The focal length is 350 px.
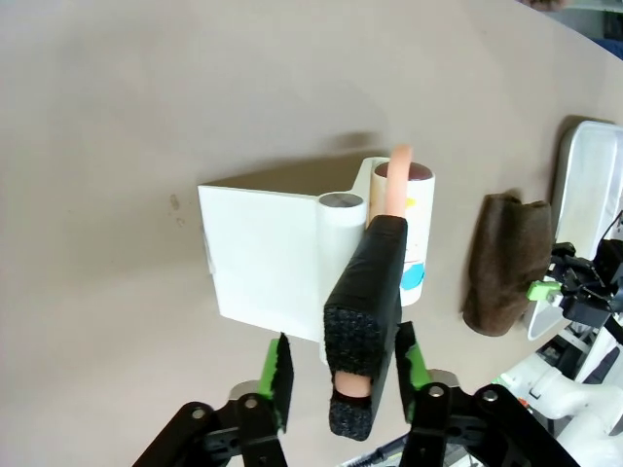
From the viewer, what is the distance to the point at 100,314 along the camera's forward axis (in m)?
0.221

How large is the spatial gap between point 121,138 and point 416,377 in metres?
0.199

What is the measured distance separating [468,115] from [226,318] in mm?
275

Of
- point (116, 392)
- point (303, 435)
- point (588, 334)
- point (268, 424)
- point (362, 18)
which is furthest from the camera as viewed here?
point (588, 334)

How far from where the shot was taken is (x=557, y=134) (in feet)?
1.189

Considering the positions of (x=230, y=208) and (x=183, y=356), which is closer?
(x=230, y=208)

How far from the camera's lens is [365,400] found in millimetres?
125

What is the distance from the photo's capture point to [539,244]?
0.332 metres

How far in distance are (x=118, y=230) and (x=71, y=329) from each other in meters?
0.090

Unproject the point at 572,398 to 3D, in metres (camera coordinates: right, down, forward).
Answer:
(0.623, 0.382, 0.616)

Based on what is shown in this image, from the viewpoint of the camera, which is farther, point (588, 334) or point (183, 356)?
point (588, 334)

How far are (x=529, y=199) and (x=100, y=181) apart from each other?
1.451 feet

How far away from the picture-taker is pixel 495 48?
10.76 inches

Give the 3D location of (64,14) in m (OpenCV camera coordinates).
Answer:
(-0.145, -0.132, 0.139)

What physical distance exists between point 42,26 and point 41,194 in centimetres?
10.5

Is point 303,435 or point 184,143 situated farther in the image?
point 303,435

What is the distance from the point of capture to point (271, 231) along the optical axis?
206 millimetres

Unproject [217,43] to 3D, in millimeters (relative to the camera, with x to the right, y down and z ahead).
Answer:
(-57, -119, 187)

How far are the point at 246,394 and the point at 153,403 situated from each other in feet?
0.739

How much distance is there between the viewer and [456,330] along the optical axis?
413 millimetres

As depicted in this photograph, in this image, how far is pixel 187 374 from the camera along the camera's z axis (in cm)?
27.1

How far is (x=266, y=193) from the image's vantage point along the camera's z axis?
0.652 feet

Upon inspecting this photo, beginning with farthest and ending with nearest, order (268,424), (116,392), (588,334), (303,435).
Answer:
(588,334) > (303,435) > (116,392) > (268,424)
